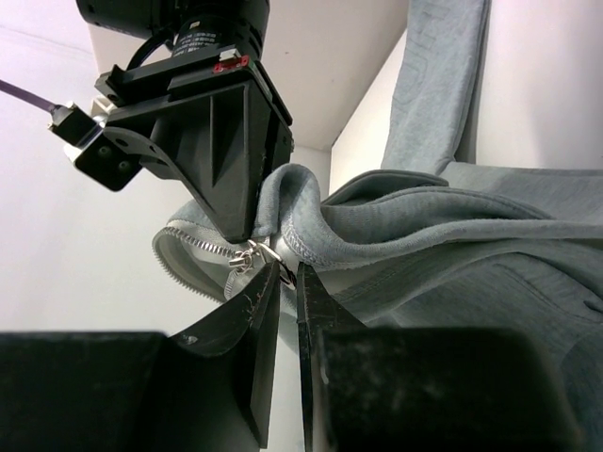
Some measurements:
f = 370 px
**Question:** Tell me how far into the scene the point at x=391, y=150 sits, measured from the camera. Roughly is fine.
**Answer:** Maybe 23 in.

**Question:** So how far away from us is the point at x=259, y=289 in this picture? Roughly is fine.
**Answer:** The point at x=259, y=289 sits about 4 in away.

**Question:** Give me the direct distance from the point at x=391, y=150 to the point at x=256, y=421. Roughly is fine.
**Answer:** I'd say 21 in.

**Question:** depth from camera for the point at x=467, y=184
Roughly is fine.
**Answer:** It's about 14 in away.

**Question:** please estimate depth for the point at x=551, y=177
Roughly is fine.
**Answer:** I'd say 10 in.

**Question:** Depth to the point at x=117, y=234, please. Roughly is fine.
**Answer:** About 32 in.

